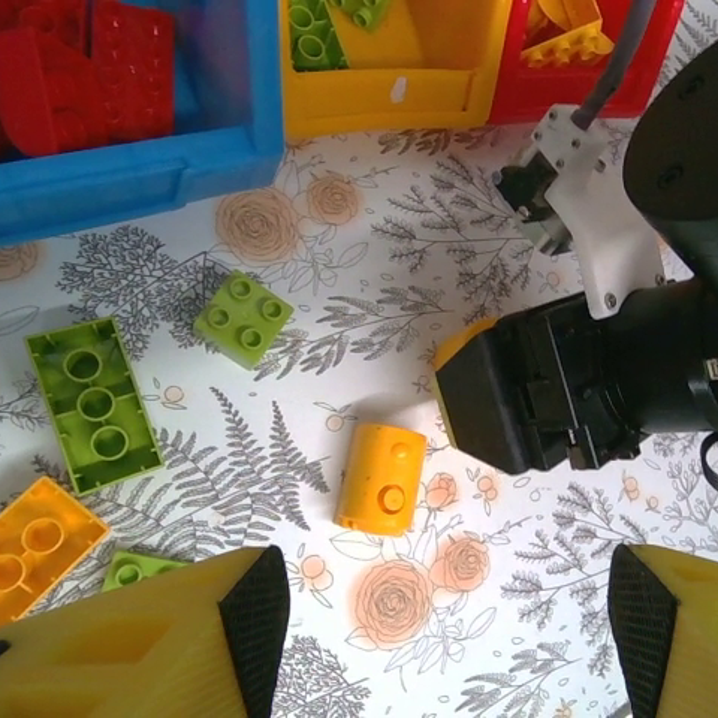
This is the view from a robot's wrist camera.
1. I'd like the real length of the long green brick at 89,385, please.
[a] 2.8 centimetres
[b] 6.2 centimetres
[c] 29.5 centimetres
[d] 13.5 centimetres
[b]
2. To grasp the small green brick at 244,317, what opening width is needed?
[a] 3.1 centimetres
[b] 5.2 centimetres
[a]
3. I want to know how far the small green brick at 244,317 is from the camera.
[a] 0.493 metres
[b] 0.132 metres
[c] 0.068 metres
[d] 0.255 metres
[d]
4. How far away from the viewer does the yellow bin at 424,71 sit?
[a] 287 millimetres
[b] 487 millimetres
[a]
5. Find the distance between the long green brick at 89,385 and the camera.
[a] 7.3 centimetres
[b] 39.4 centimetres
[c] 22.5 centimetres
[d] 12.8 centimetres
[c]
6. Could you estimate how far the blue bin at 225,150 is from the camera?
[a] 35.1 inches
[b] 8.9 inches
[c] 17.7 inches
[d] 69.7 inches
[b]
